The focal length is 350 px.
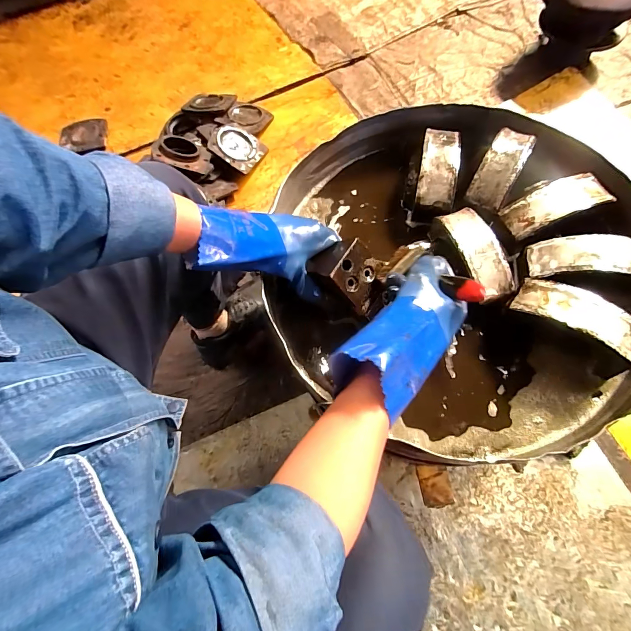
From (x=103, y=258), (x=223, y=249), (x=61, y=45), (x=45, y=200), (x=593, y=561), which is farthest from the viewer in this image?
(x=61, y=45)

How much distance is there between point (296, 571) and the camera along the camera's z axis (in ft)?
0.712

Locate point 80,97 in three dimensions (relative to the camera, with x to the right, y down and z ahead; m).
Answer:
(-0.963, -0.900, 1.507)

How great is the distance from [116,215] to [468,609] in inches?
34.43

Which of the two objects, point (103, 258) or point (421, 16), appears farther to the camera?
point (421, 16)

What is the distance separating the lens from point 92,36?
172.2cm

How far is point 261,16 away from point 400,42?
68.1cm

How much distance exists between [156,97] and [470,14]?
1.359 meters

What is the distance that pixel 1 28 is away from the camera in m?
1.950

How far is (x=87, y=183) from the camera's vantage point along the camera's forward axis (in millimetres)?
308

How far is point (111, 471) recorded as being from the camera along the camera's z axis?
0.220m

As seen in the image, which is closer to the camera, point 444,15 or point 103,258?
point 103,258

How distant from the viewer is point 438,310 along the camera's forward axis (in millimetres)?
369

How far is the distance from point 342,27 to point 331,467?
187.0 cm

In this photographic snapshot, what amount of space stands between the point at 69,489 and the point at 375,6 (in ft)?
6.848

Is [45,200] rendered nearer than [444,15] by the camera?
Yes

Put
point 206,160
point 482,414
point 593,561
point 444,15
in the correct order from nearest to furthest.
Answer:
point 482,414 → point 593,561 → point 206,160 → point 444,15

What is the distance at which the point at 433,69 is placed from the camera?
1336 millimetres

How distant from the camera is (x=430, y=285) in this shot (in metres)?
0.379

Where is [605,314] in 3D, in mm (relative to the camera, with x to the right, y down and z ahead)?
(385, -2, 450)

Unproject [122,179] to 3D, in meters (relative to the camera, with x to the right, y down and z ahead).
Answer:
(-0.178, -0.126, 0.336)

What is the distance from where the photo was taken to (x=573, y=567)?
2.181 ft

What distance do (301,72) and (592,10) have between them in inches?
39.48
